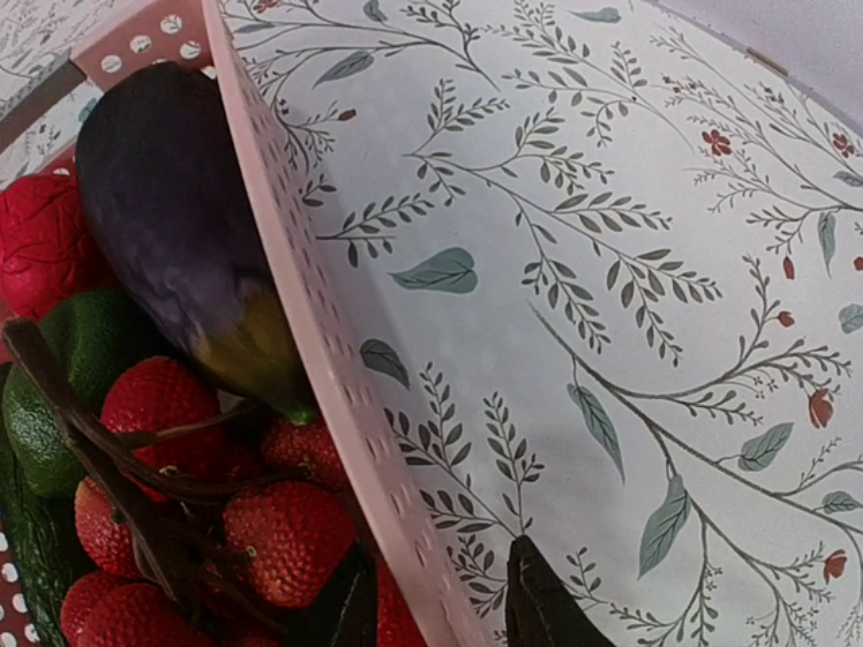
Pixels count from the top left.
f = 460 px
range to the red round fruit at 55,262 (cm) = 13.7
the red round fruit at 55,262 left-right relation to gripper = left
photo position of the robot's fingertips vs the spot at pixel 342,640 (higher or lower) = higher
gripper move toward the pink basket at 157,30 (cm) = left 10.5; up 13.2; forward 9.9
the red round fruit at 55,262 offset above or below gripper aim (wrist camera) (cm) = up 4.9
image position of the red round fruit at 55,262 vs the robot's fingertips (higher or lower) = higher
